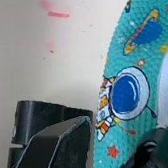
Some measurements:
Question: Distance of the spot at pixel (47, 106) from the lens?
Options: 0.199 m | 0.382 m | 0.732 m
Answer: 0.199 m

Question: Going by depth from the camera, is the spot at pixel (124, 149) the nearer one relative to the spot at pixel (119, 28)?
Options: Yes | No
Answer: Yes

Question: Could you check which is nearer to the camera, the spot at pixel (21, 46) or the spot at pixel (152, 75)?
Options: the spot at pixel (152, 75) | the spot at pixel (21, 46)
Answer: the spot at pixel (152, 75)

